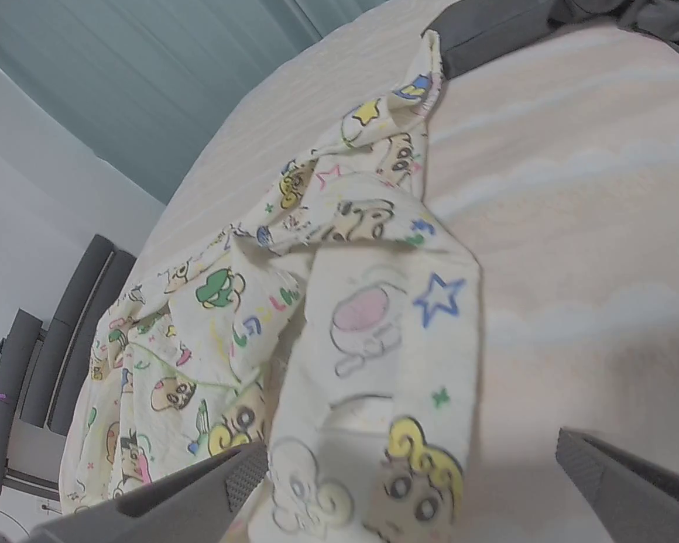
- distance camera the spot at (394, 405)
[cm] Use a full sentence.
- The z-distance from the camera to the spot at (394, 405) is 11.1 cm.
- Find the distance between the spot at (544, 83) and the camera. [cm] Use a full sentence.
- From the lens, the spot at (544, 83) is about 16.1 cm away.
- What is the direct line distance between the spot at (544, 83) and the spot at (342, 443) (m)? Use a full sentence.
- In the real scene, the spot at (544, 83) and the spot at (342, 443) are separated by 0.251 m, point to point.
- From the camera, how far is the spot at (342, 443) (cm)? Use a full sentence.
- The camera is separated from the spot at (342, 443) by 11.4 cm.
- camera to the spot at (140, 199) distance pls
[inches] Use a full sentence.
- The spot at (140, 199) lies at roughly 81.6 in from the camera.
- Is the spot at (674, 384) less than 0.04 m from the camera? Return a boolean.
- False
